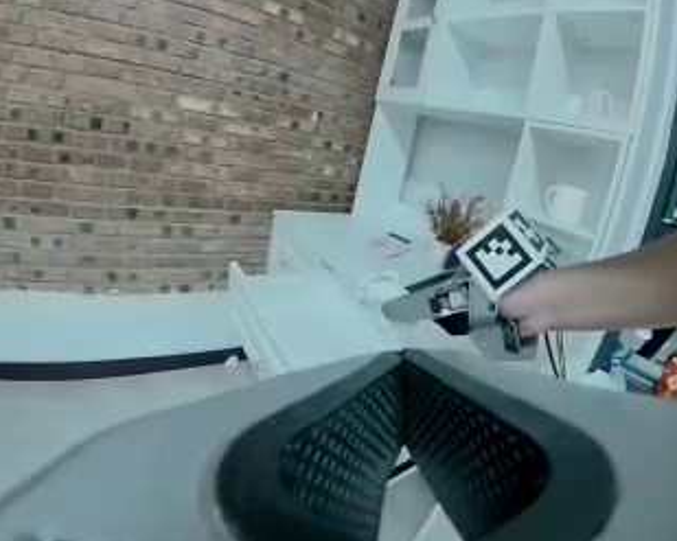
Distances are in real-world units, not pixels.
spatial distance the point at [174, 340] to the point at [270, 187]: 0.77 m
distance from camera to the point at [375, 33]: 1.23 m
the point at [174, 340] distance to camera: 1.40 m
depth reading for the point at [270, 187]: 1.35 m
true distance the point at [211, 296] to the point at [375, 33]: 1.38 m
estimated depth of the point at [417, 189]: 1.49 m
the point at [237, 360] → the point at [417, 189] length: 1.18 m
